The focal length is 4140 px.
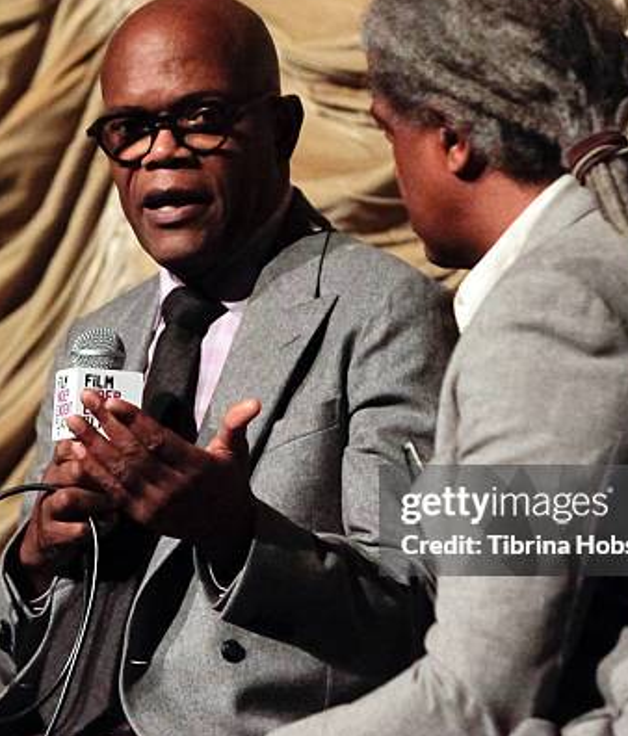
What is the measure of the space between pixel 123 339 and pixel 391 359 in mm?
669

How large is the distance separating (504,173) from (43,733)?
1.47m

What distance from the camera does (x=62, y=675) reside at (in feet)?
17.6

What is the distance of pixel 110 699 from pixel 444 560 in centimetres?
144

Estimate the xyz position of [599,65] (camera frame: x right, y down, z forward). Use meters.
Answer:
(0.30, -0.32, 4.38)

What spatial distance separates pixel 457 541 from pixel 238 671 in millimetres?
1314

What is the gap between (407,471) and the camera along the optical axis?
5.22 m

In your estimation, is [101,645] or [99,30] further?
[99,30]

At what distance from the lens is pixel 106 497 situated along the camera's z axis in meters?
5.04

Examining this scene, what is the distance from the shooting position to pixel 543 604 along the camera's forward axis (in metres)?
3.77

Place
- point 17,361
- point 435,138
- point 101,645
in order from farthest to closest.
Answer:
1. point 17,361
2. point 101,645
3. point 435,138

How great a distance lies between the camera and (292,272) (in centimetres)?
572

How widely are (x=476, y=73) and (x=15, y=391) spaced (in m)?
4.24

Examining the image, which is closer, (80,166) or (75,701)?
(75,701)

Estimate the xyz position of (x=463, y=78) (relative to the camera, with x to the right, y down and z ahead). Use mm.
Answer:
(158, -306, 4383)

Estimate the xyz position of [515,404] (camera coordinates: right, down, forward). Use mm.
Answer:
(187, 34, 3852)

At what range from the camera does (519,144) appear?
14.3 ft

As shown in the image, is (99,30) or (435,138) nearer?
(435,138)

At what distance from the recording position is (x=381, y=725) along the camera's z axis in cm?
383

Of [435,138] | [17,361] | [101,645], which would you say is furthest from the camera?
[17,361]

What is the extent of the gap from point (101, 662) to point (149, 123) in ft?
2.71

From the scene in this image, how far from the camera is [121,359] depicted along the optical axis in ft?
17.4

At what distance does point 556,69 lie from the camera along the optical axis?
433 cm
